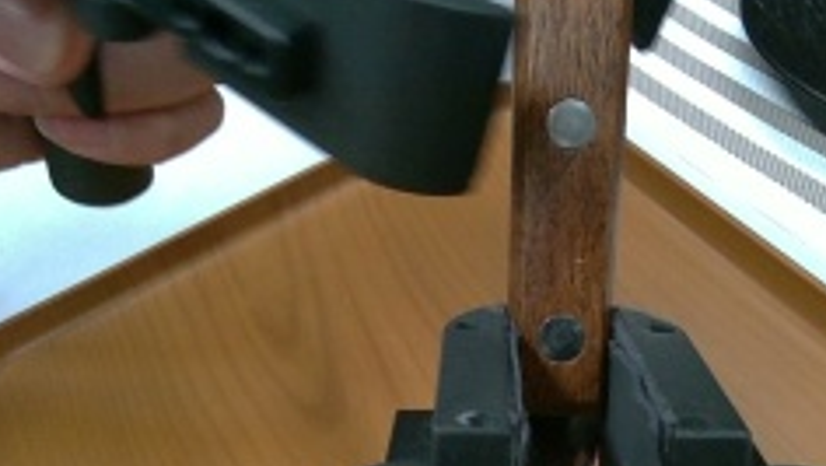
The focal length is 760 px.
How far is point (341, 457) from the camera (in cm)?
23.2
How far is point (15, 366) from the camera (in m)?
0.287
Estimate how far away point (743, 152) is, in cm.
29.0
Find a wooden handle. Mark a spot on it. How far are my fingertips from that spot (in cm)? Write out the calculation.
Where the fingertips would meet: at (541, 355), depth: about 11.2 cm
Wooden handle: at (558, 166), depth: about 8.5 cm
Forward = object depth - fingertip depth = 8.5 - 11.2 = -2.7 cm
Right of the fingertips: about 0.0 cm
Down from the fingertips: about -2.3 cm
Total distance = sqrt(forward^2 + right^2 + down^2) = sqrt((-2.7)^2 + 0.0^2 + (-2.3)^2) = 3.5 cm
